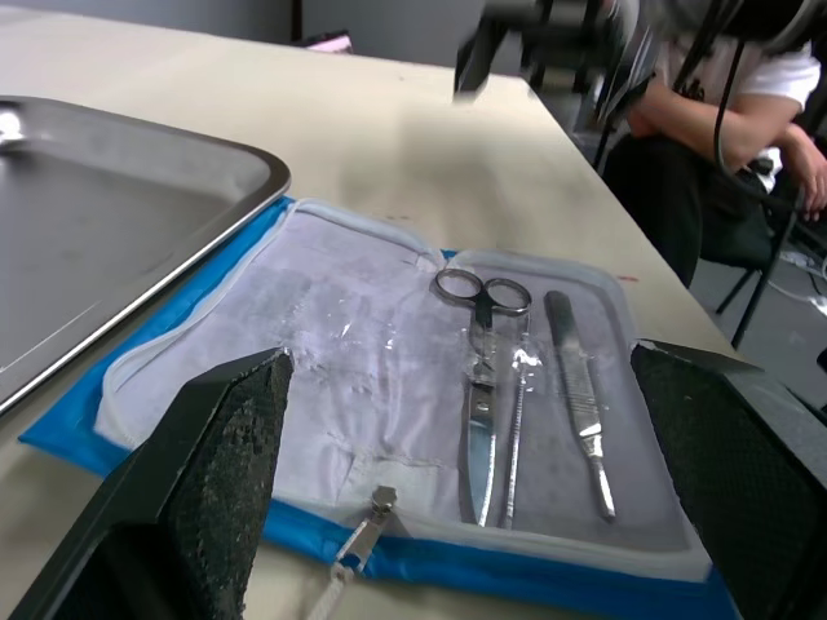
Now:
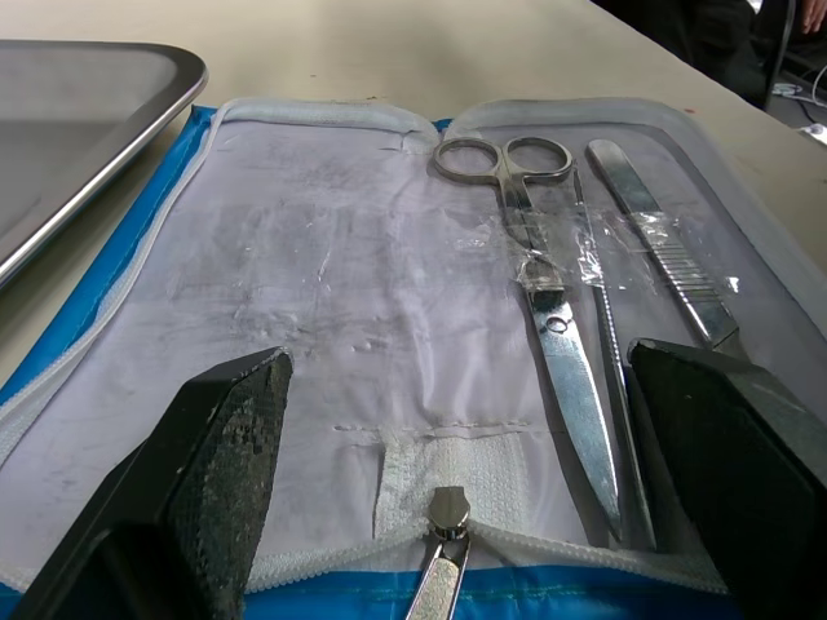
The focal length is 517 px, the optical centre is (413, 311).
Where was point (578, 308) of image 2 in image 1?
[501, 399]
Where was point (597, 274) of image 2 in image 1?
[521, 380]
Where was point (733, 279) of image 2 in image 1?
[611, 401]
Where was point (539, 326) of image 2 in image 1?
[471, 404]
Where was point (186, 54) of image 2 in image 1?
[279, 163]
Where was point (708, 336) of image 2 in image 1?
[579, 432]
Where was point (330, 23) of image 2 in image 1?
[392, 149]
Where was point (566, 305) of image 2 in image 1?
[493, 396]
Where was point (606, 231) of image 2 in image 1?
[538, 355]
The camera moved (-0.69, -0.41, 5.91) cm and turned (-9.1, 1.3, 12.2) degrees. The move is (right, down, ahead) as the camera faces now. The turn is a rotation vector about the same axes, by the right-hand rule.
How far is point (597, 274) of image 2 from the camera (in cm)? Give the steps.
Match in image 1: (521, 380)
Lens distortion: small
Without the rotation = (521, 380) rotated by (9.1, -1.3, -12.2) degrees = (512, 275)
Shift in x = 512 - 597 = -85 px
Pixels from centre = 512 - 413 = 99 px
Depth = (focal length * move right - pixels from centre * move ahead) / shift = (517 * (-0.69) - 99 * 5.91) / (-85) = (-356.73 - 585.09) / (-85) = -941.82 / (-85) = 11.1 cm
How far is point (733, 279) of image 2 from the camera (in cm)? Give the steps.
Match in image 1: (611, 401)
Lens distortion: small
Without the rotation = (611, 401) rotated by (9.1, -1.3, -12.2) degrees = (602, 277)
Shift in x = 602 - 733 = -131 px
Pixels from centre = 602 - 413 = 189 px
Depth = (focal length * move right - pixels from centre * move ahead) / shift = (517 * (-0.69) - 189 * 5.91) / (-131) = (-356.73 - 1116.99) / (-131) = -1473.72 / (-131) = 11.2 cm
